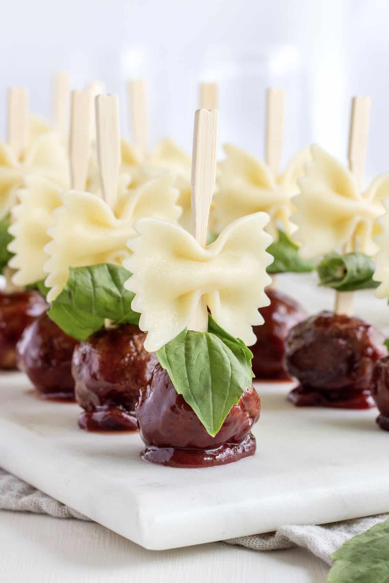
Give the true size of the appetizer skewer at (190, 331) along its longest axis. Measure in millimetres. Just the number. 93
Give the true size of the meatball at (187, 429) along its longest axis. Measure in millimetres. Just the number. 32
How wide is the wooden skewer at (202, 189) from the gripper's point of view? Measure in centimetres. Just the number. 0.5
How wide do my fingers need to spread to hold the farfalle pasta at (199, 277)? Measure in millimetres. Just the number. 37
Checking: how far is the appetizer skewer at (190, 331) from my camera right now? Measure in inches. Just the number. 13.4
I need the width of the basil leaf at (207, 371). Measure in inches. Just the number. 0.9
